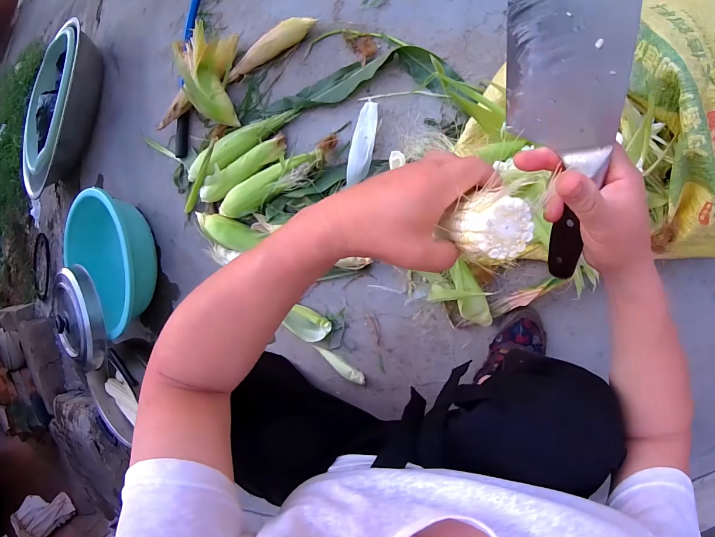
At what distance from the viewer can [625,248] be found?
7.70 inches

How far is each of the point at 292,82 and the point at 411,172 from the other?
535 millimetres

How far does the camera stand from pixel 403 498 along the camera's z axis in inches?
9.34

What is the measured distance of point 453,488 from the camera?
226mm

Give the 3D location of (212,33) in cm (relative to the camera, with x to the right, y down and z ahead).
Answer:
(-37.9, -55.4, 68.1)

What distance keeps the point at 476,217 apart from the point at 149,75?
998 mm

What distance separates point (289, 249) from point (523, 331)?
1.515 feet

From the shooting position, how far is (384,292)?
652mm

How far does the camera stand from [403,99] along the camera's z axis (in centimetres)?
58.4

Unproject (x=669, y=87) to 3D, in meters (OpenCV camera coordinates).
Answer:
(0.390, -0.242, 0.286)

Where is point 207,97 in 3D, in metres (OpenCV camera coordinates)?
(-0.315, -0.332, 0.617)

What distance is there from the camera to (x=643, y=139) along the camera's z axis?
0.332 metres

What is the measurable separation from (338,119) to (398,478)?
1.920 ft

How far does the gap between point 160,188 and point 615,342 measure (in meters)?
0.952

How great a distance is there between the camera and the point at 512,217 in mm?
208

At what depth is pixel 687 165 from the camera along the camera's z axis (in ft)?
0.967

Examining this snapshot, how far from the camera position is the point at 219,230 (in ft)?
2.238

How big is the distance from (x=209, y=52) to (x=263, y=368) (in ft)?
1.974
